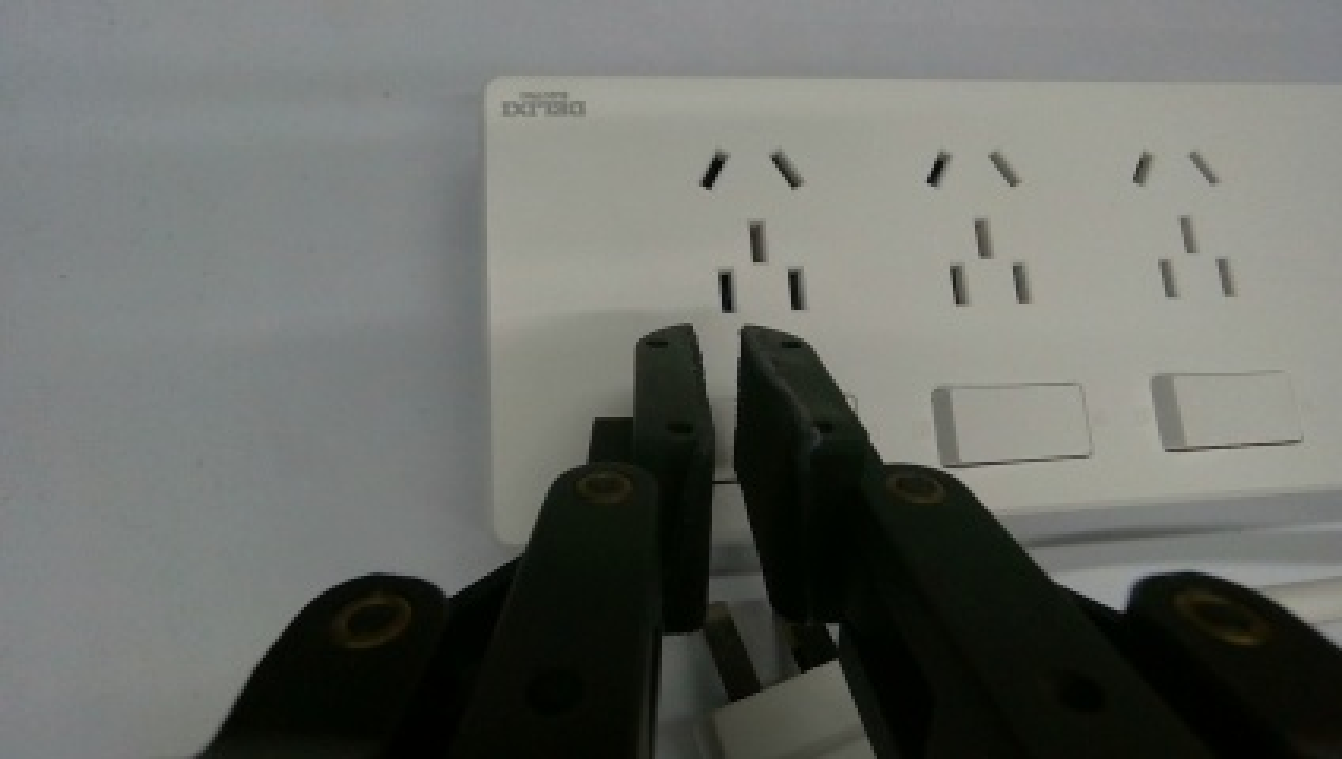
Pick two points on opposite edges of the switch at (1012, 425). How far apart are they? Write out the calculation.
True size: about 1.3 cm
Endpoints: (1011, 388), (1013, 460)
Apparent size = sqrt((1013 - 1011)^2 + (460 - 388)^2) = 72 px
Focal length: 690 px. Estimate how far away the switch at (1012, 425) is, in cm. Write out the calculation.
Distance = focal length * true size / apparent size = 690 * 1.3 / 72 = 12.5 cm
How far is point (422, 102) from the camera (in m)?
0.146
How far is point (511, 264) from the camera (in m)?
0.117
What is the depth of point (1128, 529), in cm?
14.6
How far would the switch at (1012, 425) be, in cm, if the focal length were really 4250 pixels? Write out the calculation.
Distance = focal length * true size / apparent size = 4250 * 1.3 / 72 = 76.7 cm
